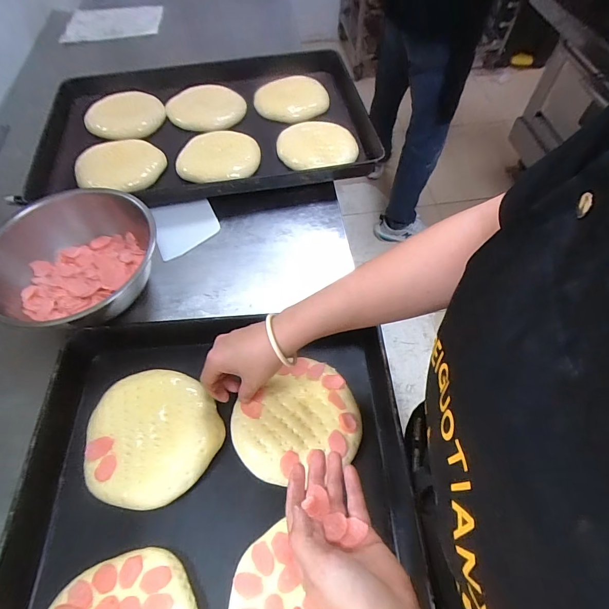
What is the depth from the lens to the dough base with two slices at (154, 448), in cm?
44.0
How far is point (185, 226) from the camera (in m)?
0.627
